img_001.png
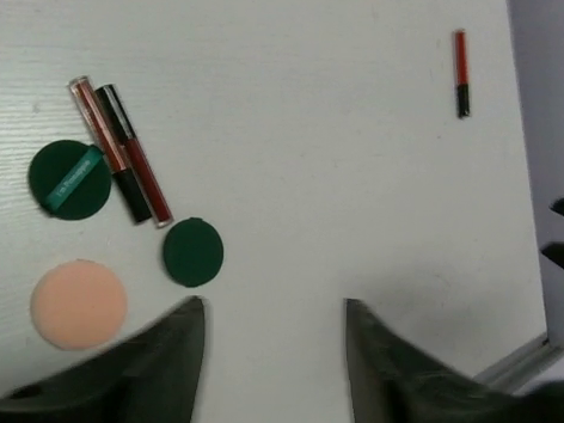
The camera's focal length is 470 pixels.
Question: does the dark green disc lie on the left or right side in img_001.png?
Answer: left

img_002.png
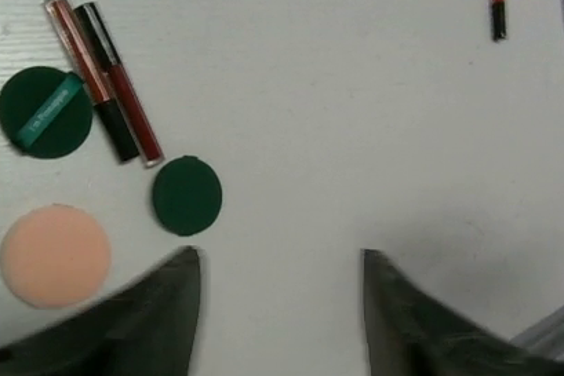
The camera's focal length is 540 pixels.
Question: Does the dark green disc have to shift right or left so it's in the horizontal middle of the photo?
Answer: right

